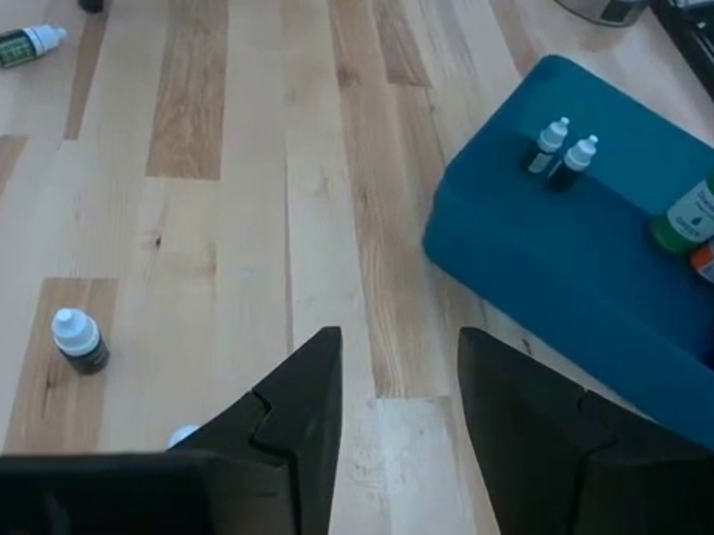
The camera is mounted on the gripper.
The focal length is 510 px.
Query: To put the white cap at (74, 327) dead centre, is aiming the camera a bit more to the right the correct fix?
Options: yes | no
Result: no
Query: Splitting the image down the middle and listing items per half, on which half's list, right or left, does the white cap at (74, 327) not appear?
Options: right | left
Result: right
